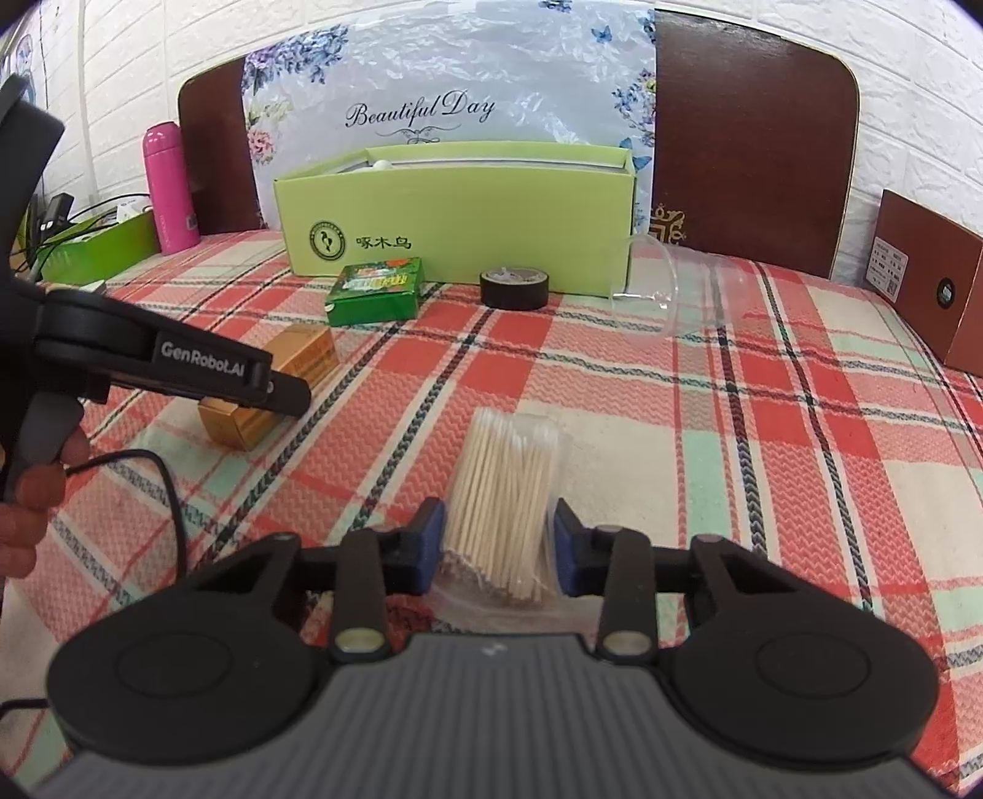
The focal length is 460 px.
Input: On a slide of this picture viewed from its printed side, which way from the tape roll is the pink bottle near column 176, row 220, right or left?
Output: left
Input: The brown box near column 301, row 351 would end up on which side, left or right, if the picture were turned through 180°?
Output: right
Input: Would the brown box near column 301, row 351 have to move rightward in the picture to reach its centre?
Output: yes
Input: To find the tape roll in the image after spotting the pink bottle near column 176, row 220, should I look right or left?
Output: right
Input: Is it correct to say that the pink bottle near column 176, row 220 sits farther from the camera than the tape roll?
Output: yes
